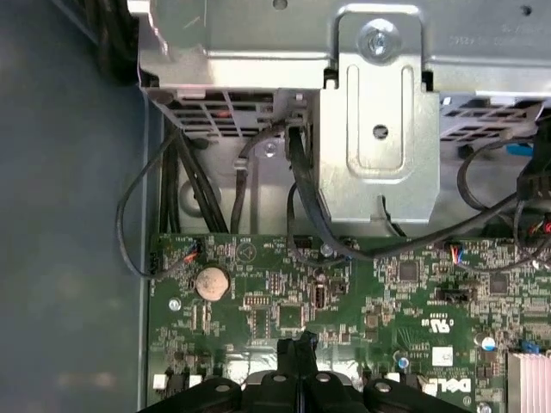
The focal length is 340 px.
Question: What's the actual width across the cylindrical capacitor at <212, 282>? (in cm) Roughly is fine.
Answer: 2 centimetres

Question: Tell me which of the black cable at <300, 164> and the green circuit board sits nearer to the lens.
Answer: the black cable

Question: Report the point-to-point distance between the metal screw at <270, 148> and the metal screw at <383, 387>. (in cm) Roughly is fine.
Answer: 16 centimetres

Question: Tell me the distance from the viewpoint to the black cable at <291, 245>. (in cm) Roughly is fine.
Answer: 21 centimetres

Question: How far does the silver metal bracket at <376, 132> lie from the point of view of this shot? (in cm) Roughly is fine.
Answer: 14 centimetres

